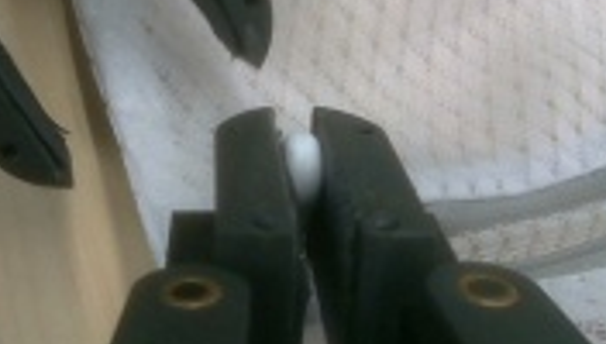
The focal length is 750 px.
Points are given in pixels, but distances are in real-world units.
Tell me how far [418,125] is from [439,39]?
2.1 cm

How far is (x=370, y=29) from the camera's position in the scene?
167mm

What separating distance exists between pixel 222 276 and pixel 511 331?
26mm

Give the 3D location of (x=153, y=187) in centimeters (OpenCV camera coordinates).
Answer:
(-3.0, 0.3, 14.9)

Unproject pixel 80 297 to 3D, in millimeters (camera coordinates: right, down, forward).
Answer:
(-45, 26, 151)

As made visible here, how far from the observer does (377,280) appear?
0.244 ft

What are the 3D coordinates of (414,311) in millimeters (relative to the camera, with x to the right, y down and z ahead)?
(10, 13, 73)

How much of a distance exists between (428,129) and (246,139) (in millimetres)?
76

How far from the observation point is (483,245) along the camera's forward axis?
15.3cm

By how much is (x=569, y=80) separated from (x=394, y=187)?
3.81 inches

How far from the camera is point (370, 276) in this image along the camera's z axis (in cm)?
7.4

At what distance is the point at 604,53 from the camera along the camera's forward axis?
0.549 feet

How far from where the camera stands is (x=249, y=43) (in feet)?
0.49

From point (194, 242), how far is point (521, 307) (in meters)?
0.03

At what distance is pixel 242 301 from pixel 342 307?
0.049 feet

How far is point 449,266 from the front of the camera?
7.4 cm

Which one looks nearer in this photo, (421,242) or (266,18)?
(421,242)

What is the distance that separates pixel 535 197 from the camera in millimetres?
156

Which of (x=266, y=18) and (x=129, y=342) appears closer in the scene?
(x=129, y=342)

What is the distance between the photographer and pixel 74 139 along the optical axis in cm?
16.0
